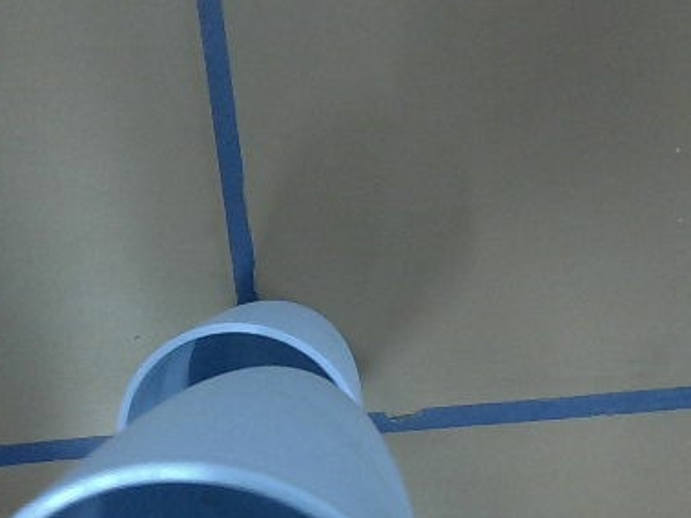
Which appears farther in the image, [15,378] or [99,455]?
[15,378]

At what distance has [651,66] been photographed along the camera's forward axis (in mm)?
341

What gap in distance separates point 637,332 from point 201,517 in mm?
208

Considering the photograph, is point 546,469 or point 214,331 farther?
point 546,469

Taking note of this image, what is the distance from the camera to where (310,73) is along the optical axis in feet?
1.159

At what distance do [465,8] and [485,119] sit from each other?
0.044 m

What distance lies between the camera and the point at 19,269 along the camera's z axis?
375 millimetres

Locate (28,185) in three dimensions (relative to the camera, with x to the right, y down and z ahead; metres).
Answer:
(-0.136, -0.031, 0.370)

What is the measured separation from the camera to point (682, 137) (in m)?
0.344

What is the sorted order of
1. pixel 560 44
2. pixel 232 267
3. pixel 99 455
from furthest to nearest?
pixel 232 267, pixel 560 44, pixel 99 455

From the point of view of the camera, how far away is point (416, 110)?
351 mm

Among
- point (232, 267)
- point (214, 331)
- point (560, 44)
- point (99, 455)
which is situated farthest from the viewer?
point (232, 267)

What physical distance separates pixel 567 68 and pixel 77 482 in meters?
0.269

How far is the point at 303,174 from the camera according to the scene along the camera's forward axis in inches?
14.13

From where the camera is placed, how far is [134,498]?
0.720 feet

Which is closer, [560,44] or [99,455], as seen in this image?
[99,455]

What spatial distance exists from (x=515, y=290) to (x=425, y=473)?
9.1cm

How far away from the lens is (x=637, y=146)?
0.346 metres

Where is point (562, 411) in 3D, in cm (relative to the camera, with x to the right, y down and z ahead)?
(9.4, 6.6, 36.3)

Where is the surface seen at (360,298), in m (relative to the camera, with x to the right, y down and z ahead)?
(0.006, 0.017, 0.364)

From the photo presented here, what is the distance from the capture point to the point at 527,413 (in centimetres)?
36.4

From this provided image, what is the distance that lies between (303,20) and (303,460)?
9.22 inches
